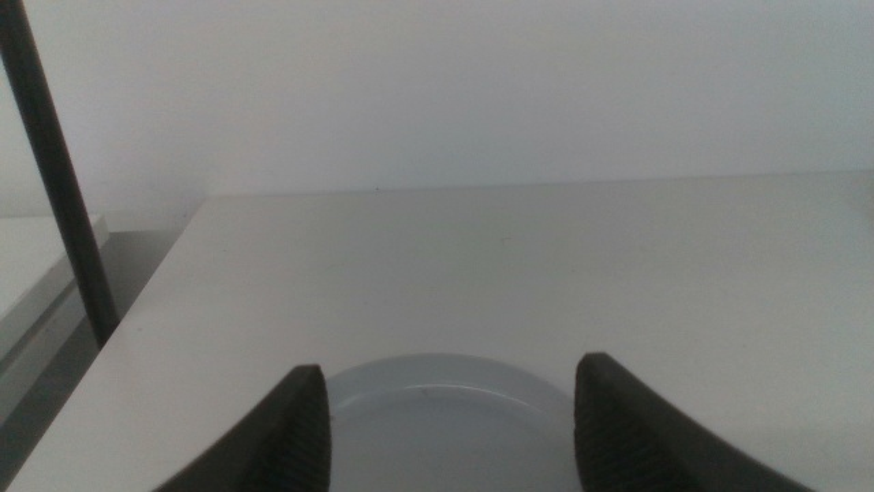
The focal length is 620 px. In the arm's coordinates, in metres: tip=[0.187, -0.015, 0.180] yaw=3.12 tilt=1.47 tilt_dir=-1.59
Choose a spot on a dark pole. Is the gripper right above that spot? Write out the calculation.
Dark pole: at (56, 163)
Spot straight below the gripper: below the picture
Offset right in the picture ~ -0.243 m
Offset up in the picture ~ 0.282 m
Picture right, in the arm's axes = (cos(yaw), sin(yaw)) = (cos(3.12), sin(3.12)) = (-1.000, 0.022)
Picture up, in the arm's axes = (-sin(yaw), cos(yaw)) = (-0.022, -1.000)
Move = offset right * picture right + offset up * picture up = -0.243 * (-1.000, 0.022) + 0.282 * (-0.022, -1.000) = (0.237, -0.287) m
Target = tip + move = (0.187, -0.015) + (0.237, -0.287) = (0.424, -0.302) m
Length of the move = sqrt(0.237**2 + (-0.287)**2) = 0.372 m
Lined up (within 0.02 m)? 0.372 >= 0.02, so no
